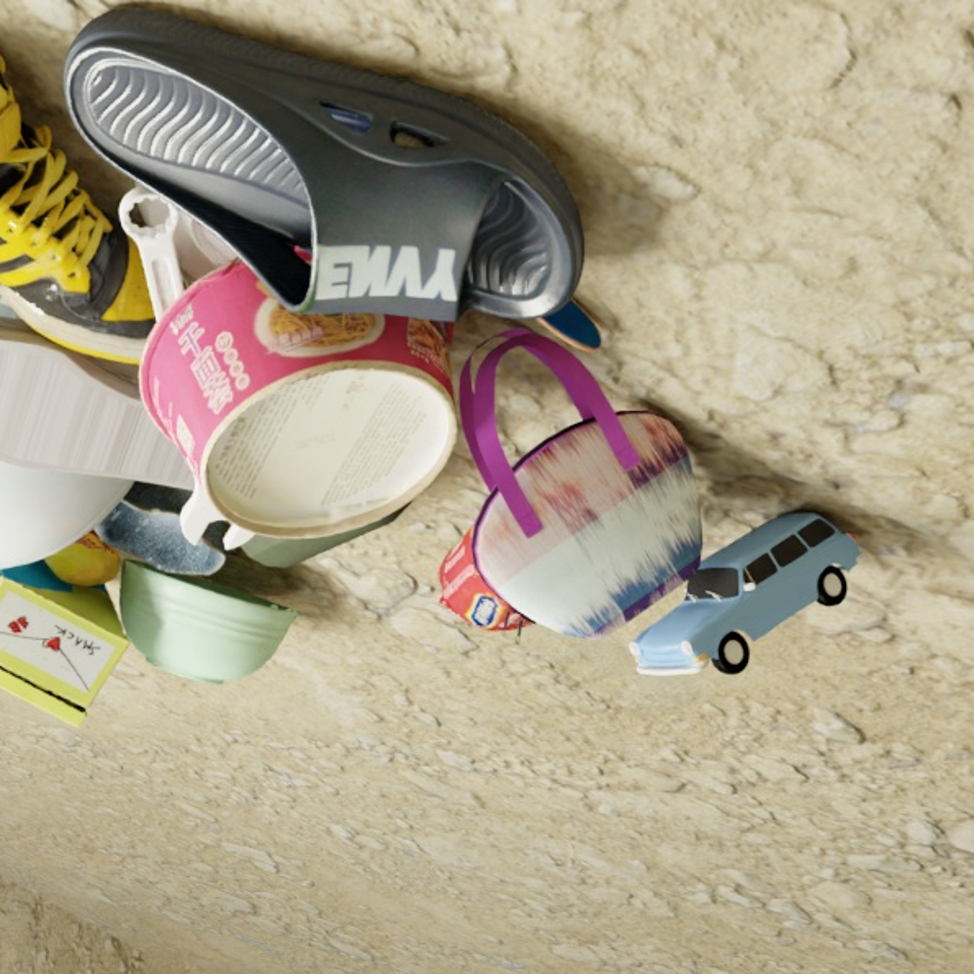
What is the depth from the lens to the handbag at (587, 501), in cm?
82.9
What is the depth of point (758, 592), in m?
0.830
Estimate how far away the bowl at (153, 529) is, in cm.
113.4
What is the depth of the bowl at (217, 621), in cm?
122.3
